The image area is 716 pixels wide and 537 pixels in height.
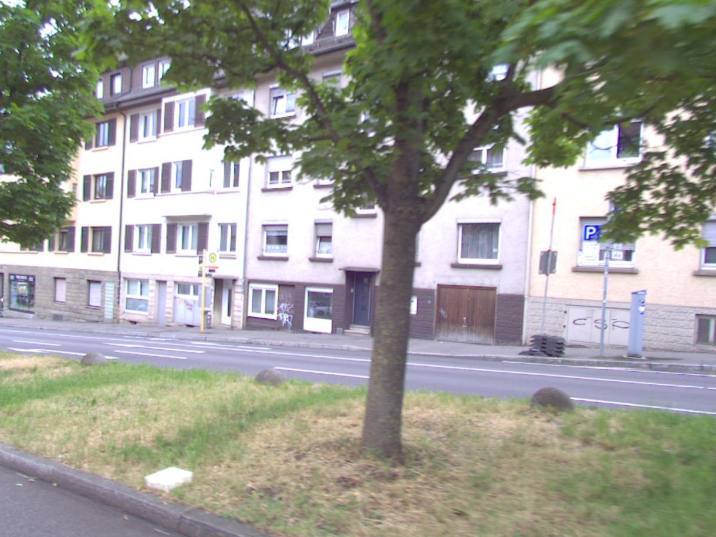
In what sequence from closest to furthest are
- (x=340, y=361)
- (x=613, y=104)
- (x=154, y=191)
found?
(x=613, y=104), (x=340, y=361), (x=154, y=191)

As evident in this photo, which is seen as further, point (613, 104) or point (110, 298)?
point (110, 298)

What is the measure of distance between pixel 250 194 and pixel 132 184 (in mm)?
9225

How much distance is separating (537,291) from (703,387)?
27.7 feet

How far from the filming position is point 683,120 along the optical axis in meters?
5.45

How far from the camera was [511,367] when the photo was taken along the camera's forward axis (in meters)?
14.0

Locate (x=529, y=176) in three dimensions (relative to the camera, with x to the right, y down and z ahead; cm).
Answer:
(125, -66, 440)

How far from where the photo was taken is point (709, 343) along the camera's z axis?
16242mm

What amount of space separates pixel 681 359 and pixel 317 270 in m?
13.3

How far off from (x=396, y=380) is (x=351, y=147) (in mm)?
7041

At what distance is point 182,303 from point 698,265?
2177 cm

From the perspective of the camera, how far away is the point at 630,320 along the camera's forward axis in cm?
1726

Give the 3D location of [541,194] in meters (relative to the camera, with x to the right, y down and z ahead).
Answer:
(1.34, -0.53, 4.41)

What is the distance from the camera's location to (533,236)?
62.1 feet

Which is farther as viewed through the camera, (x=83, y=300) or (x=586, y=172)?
(x=83, y=300)

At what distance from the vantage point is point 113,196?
1276 inches

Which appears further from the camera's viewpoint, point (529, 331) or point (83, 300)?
point (83, 300)

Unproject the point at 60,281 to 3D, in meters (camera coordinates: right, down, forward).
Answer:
(-18.74, 0.82, 35.73)

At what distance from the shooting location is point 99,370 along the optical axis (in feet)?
31.9

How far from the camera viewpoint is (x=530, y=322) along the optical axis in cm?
1884

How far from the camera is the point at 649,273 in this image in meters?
17.1

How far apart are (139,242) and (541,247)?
2179 cm

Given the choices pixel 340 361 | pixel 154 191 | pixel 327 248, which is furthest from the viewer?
pixel 154 191
